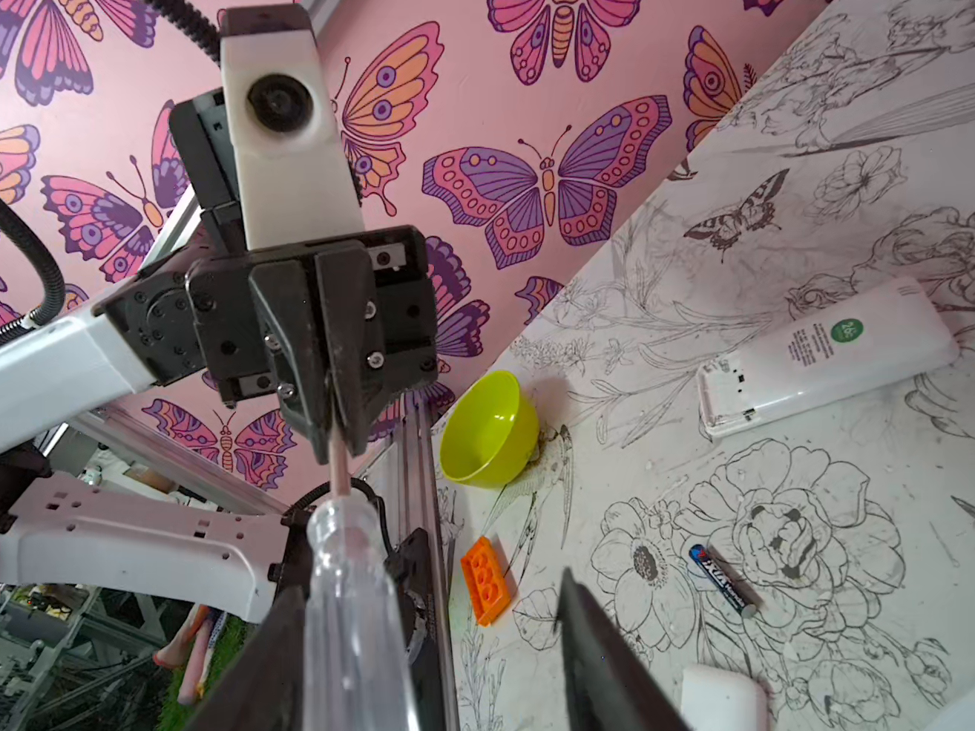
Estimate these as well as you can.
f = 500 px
Input: To push the round green sticker @ column 846, row 330 toward the gripper, which side of it should your hand go on, right or left, as seen from the camera? Return JSON.
Output: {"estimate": "right"}
Input: If only the right half of the picture were kept, would the black battery @ column 723, row 578 be cropped out? Return JSON.
Output: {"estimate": "no"}
Input: Seen from the camera, to align the gripper with the round green sticker @ column 846, row 330, should I move the gripper left or right? Return JSON.
Output: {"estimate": "right"}
